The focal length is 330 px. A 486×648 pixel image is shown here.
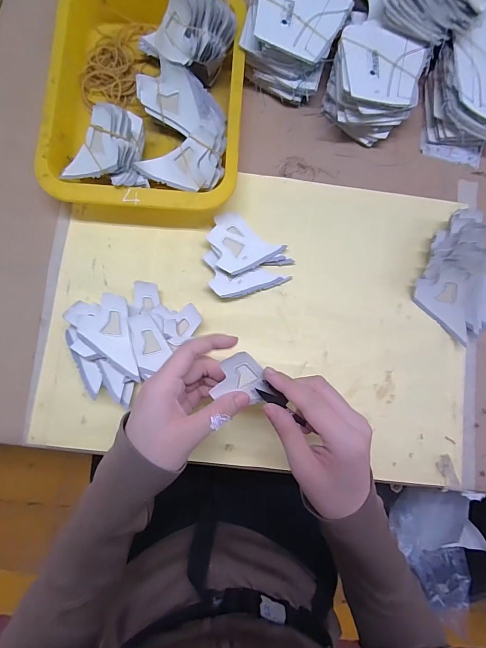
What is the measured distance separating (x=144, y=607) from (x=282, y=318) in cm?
34.4

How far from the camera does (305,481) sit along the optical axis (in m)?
0.254

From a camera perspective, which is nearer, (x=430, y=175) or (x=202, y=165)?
(x=202, y=165)

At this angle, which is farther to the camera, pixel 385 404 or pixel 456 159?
pixel 456 159

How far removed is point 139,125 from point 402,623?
1.800 ft

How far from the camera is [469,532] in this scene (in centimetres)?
78.1

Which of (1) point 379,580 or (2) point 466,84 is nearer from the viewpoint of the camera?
(1) point 379,580

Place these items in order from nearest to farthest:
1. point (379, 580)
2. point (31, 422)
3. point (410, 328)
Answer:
point (379, 580) → point (31, 422) → point (410, 328)

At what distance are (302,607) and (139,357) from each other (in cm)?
33.5

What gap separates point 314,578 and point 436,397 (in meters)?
0.264

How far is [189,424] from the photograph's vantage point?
0.247 meters

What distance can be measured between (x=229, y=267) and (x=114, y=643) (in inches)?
16.54

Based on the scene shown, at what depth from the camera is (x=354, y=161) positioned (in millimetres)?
379

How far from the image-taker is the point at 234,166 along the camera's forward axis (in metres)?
0.334

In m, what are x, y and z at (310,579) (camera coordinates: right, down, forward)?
(0.080, 0.306, 0.394)

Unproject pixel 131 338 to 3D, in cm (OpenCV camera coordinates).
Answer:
(-11.0, 1.4, 32.5)

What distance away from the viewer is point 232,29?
338 millimetres

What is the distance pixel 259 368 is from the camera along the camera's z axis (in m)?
0.266

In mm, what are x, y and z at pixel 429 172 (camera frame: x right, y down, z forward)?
(216, -175, 381)

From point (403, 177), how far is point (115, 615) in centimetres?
59.2

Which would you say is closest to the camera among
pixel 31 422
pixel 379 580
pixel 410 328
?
pixel 379 580

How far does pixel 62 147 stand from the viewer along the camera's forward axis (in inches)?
13.49

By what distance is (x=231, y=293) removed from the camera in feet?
1.121
